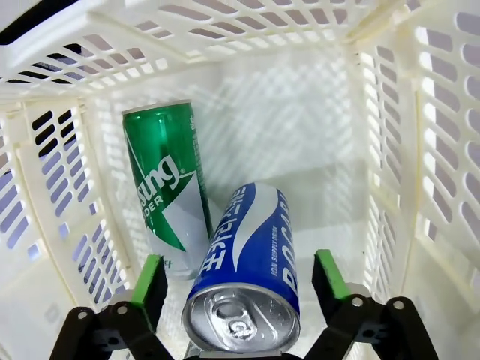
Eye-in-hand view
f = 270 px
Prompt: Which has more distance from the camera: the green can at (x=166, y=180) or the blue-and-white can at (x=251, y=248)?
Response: The green can

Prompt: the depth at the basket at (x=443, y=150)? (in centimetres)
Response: Approximately 9 centimetres

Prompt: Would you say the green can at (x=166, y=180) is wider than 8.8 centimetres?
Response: No

